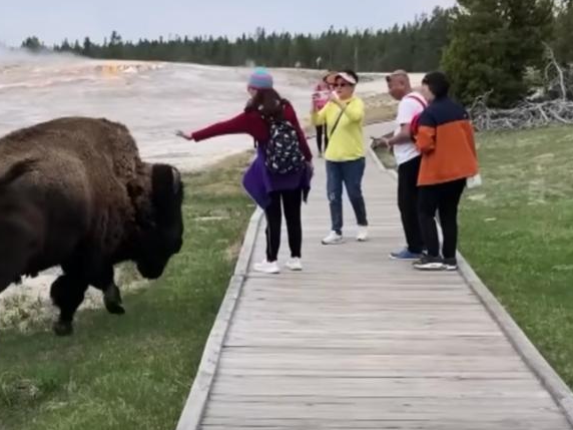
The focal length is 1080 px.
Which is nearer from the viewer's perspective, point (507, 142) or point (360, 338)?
point (360, 338)

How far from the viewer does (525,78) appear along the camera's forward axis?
4044cm

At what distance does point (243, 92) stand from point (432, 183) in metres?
62.1

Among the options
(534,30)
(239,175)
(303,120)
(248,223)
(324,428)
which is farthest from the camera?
(303,120)

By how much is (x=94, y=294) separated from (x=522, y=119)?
2853cm

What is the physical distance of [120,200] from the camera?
9.93 meters

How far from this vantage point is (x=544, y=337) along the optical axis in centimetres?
883

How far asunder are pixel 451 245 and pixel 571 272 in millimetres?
2025

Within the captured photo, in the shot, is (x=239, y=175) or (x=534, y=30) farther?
(x=534, y=30)

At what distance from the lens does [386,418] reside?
6.03 meters

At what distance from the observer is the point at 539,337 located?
8.83 m

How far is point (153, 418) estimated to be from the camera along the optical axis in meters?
6.45

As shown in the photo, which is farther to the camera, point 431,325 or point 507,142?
point 507,142

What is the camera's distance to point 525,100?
131 feet

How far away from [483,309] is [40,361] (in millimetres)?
3584

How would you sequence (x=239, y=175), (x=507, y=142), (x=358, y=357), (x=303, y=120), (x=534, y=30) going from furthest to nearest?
(x=303, y=120) → (x=534, y=30) → (x=507, y=142) → (x=239, y=175) → (x=358, y=357)

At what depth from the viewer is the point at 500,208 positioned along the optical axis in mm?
17699

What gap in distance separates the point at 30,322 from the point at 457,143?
14.3ft

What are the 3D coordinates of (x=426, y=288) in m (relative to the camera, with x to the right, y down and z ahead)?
(1.25, 0.65, 9.78)

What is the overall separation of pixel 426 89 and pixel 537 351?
3916 millimetres

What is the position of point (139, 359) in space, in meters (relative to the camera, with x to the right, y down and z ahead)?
(-1.10, 1.09, 8.05)

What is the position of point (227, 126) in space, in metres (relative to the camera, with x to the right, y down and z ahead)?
(-0.52, -0.79, 9.59)

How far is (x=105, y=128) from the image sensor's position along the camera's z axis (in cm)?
1008
